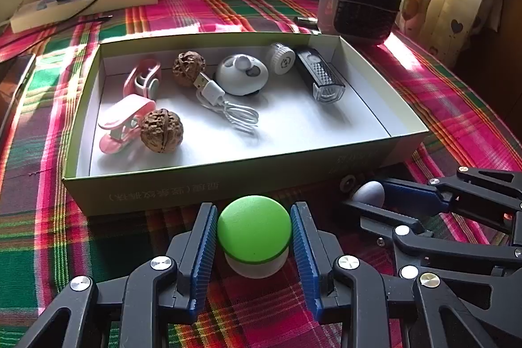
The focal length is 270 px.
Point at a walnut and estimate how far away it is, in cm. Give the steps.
Position in the image: (160, 128)
Endpoints: (161, 108), (161, 152)
Apparent span = 152 - 108 = 44 px
Actual span ≈ 2.7 cm
Depth = focal length × actual span / apparent span = 270 × 2.7 / 44 = 16.6 cm
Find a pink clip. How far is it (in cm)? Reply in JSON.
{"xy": [121, 120], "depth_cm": 15.3}
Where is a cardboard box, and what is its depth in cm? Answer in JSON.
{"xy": [304, 140], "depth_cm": 20.1}
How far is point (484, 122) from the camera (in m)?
0.28
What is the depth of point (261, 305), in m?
0.12
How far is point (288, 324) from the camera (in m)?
0.11
